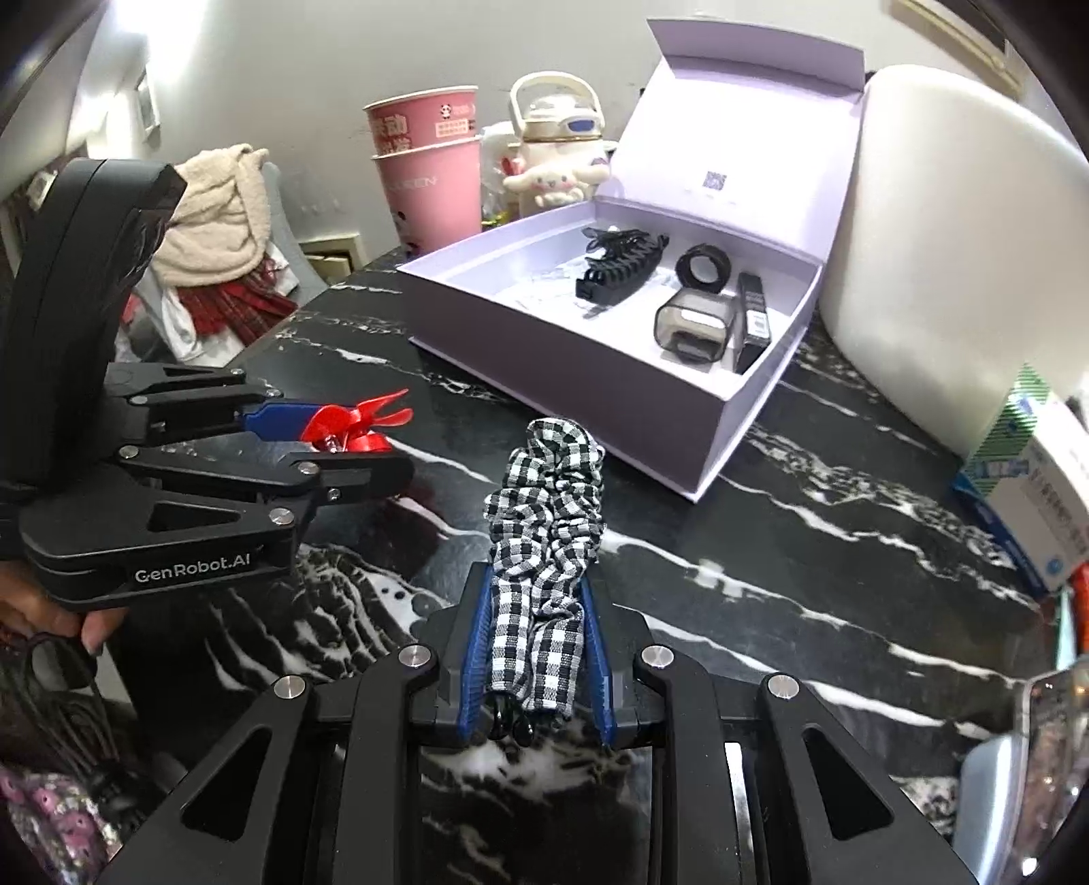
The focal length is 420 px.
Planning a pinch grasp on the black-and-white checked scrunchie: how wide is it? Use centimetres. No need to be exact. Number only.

3

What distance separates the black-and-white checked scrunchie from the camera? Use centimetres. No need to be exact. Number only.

12

